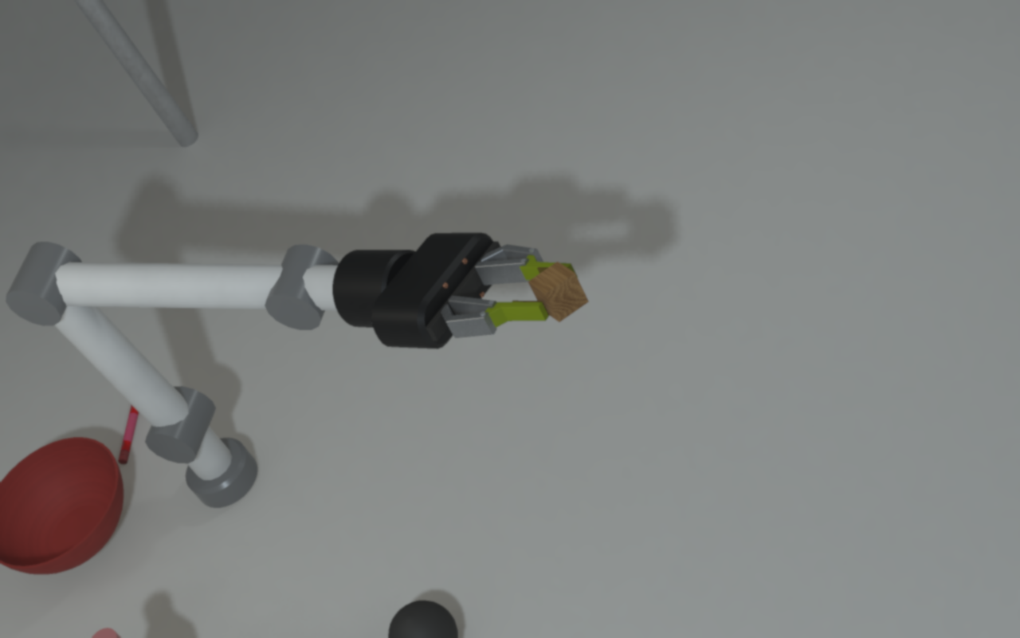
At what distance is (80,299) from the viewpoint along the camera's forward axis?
6.270ft

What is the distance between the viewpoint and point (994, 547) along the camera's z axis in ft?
5.77

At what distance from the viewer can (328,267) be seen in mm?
1864

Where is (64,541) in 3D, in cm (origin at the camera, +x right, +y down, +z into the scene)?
(-49.3, 24.6, 220.2)

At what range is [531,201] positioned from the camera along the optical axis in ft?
7.42

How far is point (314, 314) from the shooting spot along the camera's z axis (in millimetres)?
1873

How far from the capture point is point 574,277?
1689mm

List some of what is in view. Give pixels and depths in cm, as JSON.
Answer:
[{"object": "block", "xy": [559, 291], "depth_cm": 168.6}]

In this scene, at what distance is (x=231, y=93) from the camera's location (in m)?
2.60

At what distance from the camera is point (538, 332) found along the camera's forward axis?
6.990 feet

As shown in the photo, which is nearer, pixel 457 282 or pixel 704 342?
pixel 457 282

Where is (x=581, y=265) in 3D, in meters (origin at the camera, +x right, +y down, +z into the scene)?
(0.078, -0.058, 2.167)

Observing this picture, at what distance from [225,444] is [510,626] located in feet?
1.40

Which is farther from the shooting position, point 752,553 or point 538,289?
point 752,553

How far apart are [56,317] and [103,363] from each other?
8.8 cm

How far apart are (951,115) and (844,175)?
0.420 feet

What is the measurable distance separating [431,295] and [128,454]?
647 mm

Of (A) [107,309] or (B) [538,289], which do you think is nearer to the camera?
(B) [538,289]
